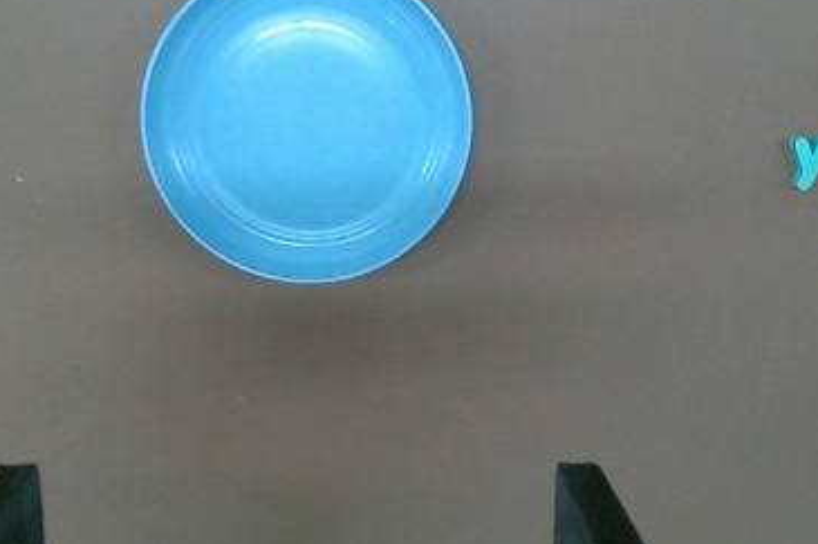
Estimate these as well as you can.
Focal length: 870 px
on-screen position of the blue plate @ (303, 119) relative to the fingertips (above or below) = Above.
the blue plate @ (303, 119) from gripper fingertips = 0.380 meters.
